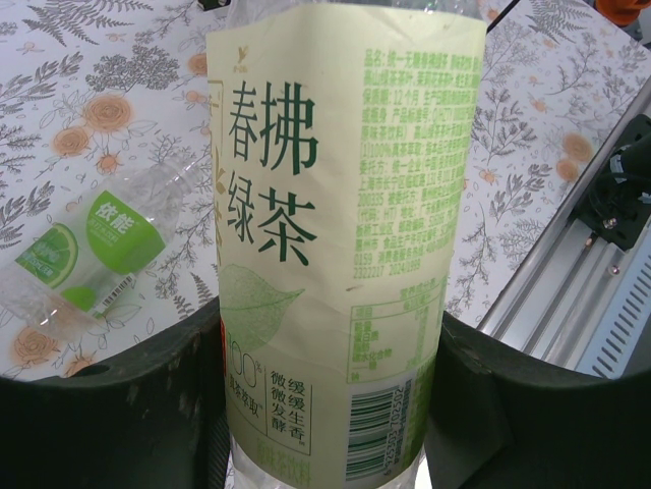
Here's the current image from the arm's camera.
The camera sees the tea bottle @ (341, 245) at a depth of 2.7 inches.
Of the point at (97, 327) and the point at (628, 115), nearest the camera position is the point at (97, 327).
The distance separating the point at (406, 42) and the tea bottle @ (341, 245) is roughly 1.3 inches.
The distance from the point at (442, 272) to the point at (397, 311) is 0.6 inches.
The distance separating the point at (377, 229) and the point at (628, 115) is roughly 23.7 inches.
